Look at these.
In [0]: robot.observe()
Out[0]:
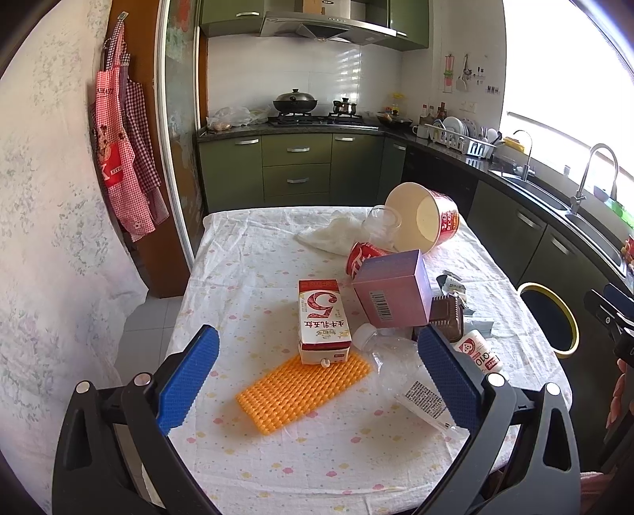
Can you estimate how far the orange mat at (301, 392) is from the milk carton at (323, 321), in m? Straight-line distance, the milk carton at (323, 321) to the orange mat at (301, 392): 0.081 meters.
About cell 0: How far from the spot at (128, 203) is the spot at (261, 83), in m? The distance of the spot at (261, 83) from the spot at (128, 203) is about 1.424 meters.
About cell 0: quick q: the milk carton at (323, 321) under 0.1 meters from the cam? no
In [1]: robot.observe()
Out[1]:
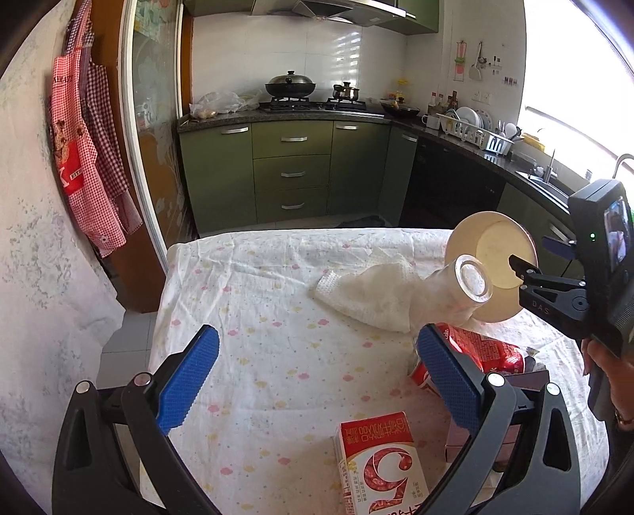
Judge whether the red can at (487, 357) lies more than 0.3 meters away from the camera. no
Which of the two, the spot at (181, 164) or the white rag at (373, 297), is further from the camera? When the spot at (181, 164) and the white rag at (373, 297) are compared by camera distance, the farther is the spot at (181, 164).
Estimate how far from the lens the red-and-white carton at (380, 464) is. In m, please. Seen from the camera, the red-and-white carton at (380, 464) lies at a depth of 0.117 meters.
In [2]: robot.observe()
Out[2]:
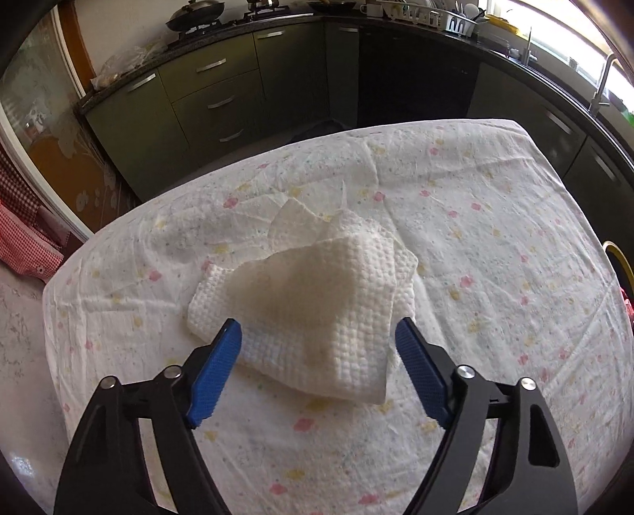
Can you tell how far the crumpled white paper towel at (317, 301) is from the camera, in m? The z-distance from the camera to the crumpled white paper towel at (317, 301) is 0.104 meters.
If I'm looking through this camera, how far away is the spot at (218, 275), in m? The spot at (218, 275) appears at a camera distance of 0.142 meters.
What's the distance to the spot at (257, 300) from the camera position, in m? In camera coordinates, the spot at (257, 300) has a depth of 0.125 meters.
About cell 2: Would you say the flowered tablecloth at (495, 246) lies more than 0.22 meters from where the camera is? no
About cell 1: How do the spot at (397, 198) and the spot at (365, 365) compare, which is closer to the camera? Out of the spot at (397, 198) and the spot at (365, 365), closest to the camera is the spot at (365, 365).
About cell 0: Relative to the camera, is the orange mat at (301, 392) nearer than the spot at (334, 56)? yes
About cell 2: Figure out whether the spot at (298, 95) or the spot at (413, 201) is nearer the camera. Between the spot at (413, 201) and the spot at (298, 95), the one that comes first in depth is the spot at (413, 201).
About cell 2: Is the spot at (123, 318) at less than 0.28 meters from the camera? yes
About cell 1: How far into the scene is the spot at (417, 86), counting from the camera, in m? By my estimate, the spot at (417, 86) is 1.448 meters from the camera.
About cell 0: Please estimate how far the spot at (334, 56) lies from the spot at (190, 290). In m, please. The distance of the spot at (334, 56) from the spot at (190, 290) is about 2.123 meters.
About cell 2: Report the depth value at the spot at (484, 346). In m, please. The image puts the spot at (484, 346) at a depth of 0.115 meters.
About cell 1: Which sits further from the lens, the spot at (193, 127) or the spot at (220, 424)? Looking at the spot at (220, 424) and the spot at (193, 127), the one further back is the spot at (193, 127).
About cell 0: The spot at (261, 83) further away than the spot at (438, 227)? yes
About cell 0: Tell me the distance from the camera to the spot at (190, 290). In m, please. The estimated depth of the spot at (190, 290) from the camera is 0.345 meters.
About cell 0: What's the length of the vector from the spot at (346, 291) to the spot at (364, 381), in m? The vector from the spot at (346, 291) to the spot at (364, 381) has a length of 0.147 meters.
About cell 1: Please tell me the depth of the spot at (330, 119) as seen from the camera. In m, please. From the lens, the spot at (330, 119) is about 1.214 meters away.
